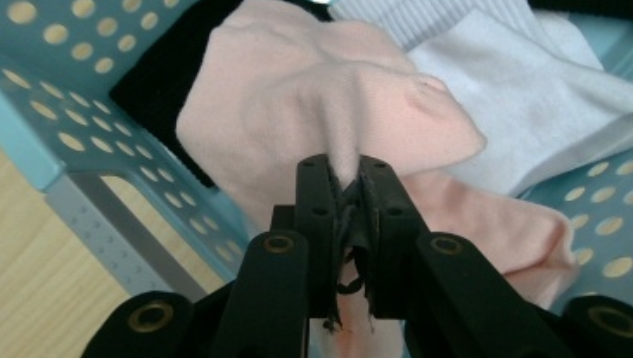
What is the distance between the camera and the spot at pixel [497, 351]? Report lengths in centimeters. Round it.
About 5 centimetres.

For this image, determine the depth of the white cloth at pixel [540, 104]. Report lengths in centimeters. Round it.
Somewhere near 16 centimetres.

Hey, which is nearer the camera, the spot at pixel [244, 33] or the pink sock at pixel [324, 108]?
The pink sock at pixel [324, 108] is the nearer one.

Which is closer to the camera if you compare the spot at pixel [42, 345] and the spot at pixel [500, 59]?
Looks like the spot at pixel [500, 59].

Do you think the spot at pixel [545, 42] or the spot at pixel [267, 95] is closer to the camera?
The spot at pixel [267, 95] is the nearer one.

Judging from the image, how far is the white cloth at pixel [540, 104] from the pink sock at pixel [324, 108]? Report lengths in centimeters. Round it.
Approximately 11 centimetres.

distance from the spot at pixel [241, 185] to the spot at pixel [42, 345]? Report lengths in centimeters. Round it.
roughly 16 centimetres

